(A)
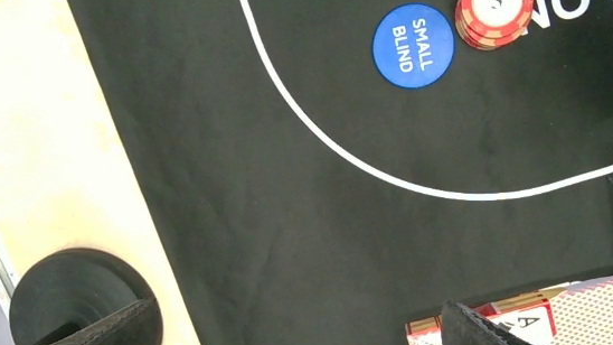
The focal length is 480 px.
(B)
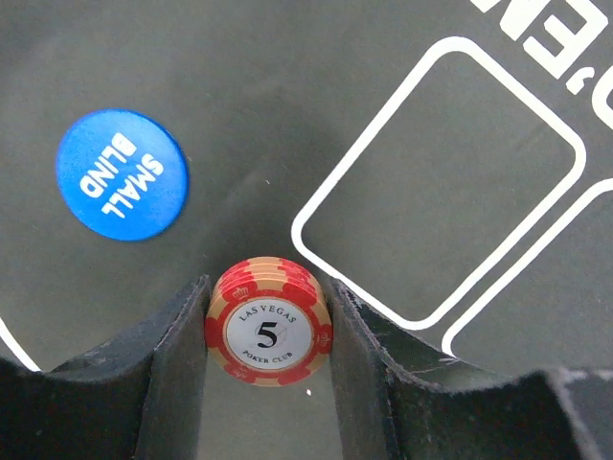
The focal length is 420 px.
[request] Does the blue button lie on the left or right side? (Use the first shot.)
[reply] right
